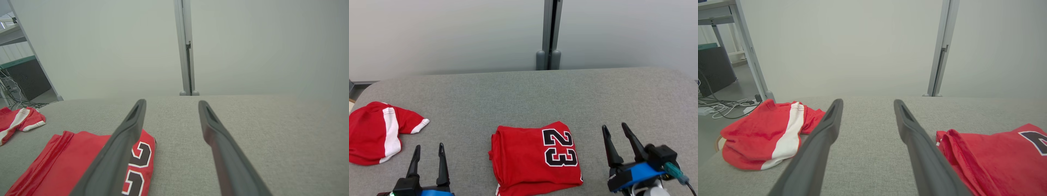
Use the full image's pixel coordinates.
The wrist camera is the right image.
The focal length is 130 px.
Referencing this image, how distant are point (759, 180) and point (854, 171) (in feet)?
0.499

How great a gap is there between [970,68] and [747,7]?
1177 mm

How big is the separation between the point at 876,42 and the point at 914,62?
0.719ft

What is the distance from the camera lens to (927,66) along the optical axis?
68.8 cm

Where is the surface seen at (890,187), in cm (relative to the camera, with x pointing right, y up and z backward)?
(2.5, -13.5, -19.0)

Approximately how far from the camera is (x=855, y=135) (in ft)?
0.929

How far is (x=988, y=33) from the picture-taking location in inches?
23.42

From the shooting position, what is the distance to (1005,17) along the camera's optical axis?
0.560 metres

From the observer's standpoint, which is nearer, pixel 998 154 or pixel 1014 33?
pixel 998 154

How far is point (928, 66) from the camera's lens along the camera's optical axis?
2.255ft

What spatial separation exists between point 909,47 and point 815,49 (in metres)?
0.487

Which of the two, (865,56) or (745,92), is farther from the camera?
(745,92)

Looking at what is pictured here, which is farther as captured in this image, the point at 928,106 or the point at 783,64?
the point at 783,64

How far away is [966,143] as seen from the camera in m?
0.191

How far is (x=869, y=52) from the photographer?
680 mm

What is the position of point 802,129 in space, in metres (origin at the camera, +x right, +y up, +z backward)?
(-0.157, -0.077, -0.291)

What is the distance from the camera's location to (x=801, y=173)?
0.181ft

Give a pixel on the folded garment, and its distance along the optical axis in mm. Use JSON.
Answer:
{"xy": [992, 160], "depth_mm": 181}
